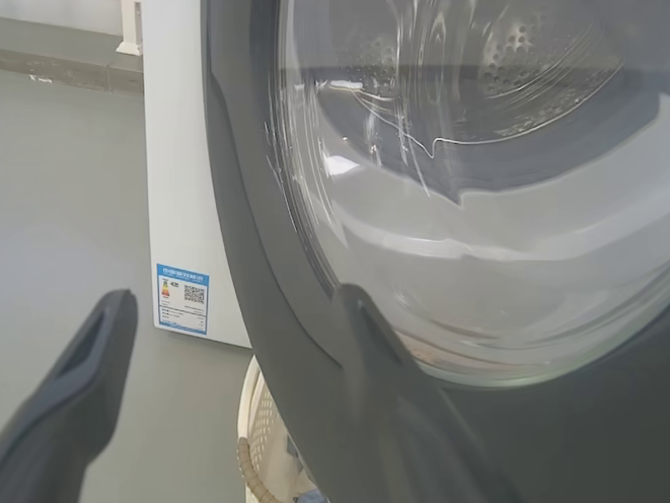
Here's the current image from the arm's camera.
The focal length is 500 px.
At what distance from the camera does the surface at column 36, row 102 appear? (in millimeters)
1000 mm
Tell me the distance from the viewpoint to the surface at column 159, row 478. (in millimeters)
508 mm
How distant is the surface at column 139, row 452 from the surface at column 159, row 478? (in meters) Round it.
0.04 m
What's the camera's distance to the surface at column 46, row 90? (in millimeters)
1039 mm
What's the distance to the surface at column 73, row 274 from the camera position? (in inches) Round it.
27 in
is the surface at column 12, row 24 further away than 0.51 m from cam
Yep
